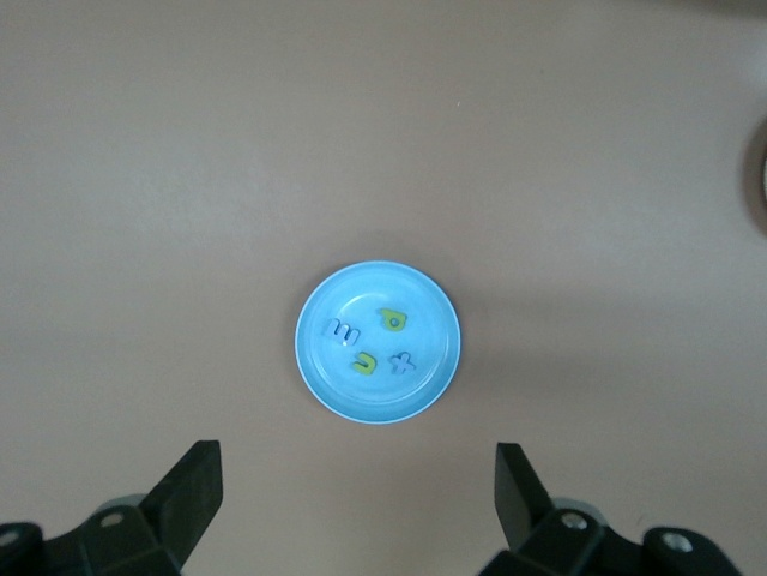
(1) How much further along its pointing direction must the tool tip go to reach the level of the blue plate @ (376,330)? (Unit: millimetres) Return JSON.
Solution: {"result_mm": 417}
(2) Is the gripper lined up with the blue plate to within 10 millimetres? Return JSON.
Solution: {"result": false}
